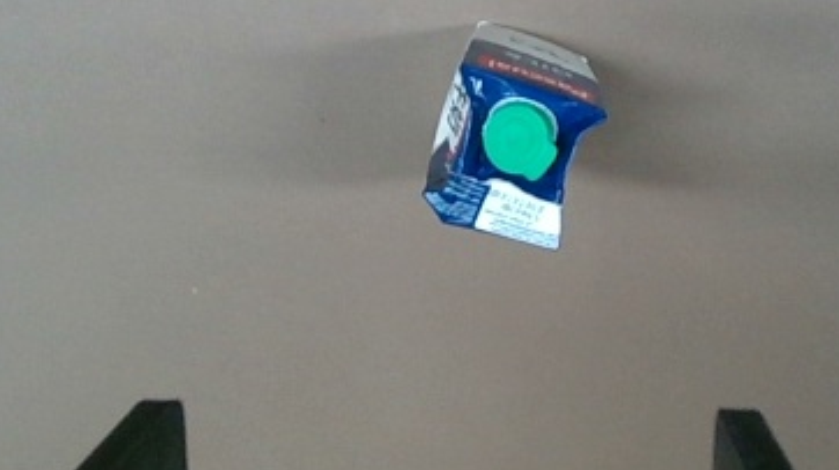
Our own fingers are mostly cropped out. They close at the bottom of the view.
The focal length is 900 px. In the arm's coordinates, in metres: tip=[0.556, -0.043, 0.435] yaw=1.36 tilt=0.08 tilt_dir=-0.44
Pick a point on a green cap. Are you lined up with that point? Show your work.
Green cap: pixel (518, 137)
Going straight down, the gripper lands at: (495, 167)
Gap right in the image ≈ 0.010 m
Gap up in the image ≈ 0.013 m
Image right, in the arm's axes = (cos(yaw), sin(yaw)) = (cos(1.36), sin(1.36)) = (0.209, 0.978)
Image up, in the arm's axes = (-sin(yaw), cos(yaw)) = (-0.978, 0.209)
Move = gap right · image right + gap up · image up = 0.010 · (0.209, 0.978) + 0.013 · (-0.978, 0.209) = (-0.011, 0.012) m
Target = tip + move = (0.556, -0.043) + (-0.011, 0.012) = (0.545, -0.031) m
Distance to move = √((-0.011)² + 0.012²) = 0.016 m
Lined up (within 0.02 m)? 0.016 < 0.02, so yes
